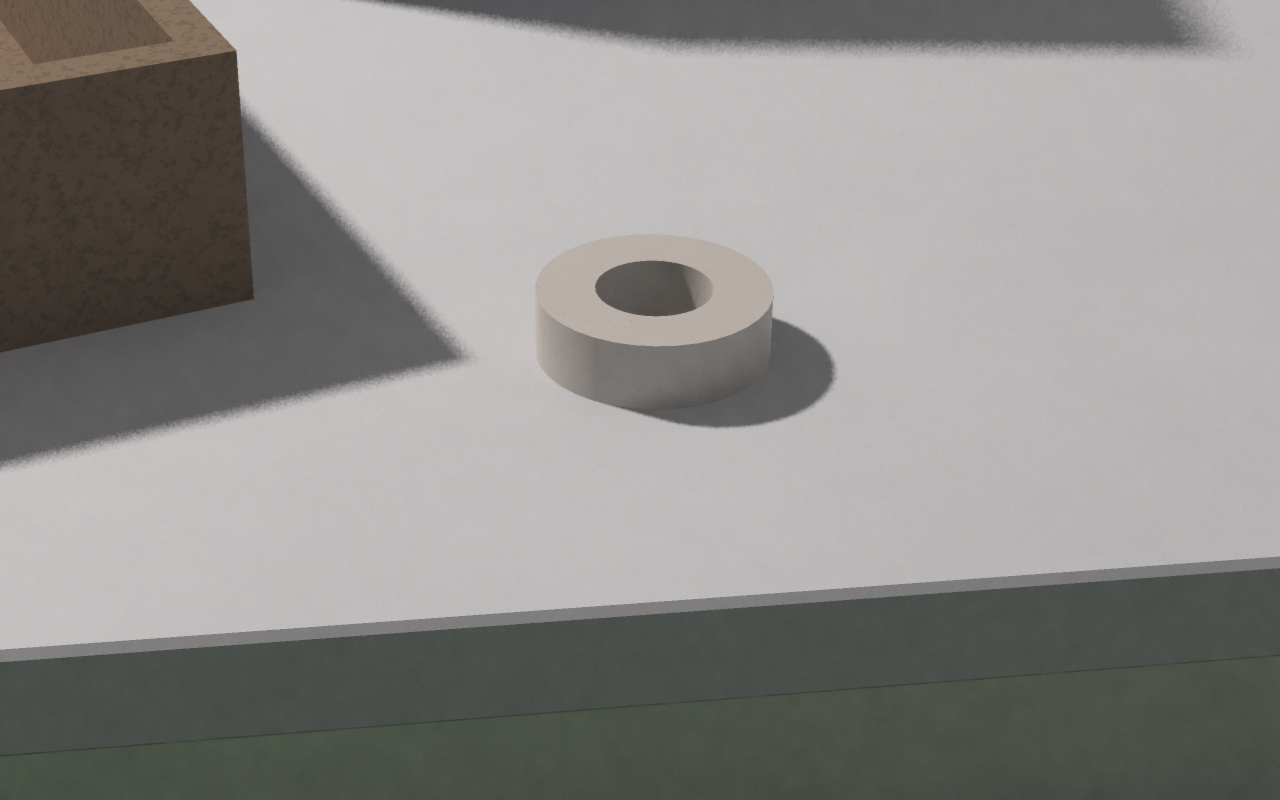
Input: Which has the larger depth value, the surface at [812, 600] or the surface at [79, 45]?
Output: The surface at [79, 45].
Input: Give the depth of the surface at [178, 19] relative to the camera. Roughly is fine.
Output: ~670 mm.
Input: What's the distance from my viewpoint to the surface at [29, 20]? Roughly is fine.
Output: ~815 mm.
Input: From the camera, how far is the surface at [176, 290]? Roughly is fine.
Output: ~678 mm.
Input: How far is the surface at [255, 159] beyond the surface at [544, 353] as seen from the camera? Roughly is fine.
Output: ~115 mm.
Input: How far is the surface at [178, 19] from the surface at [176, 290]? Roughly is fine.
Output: ~74 mm.
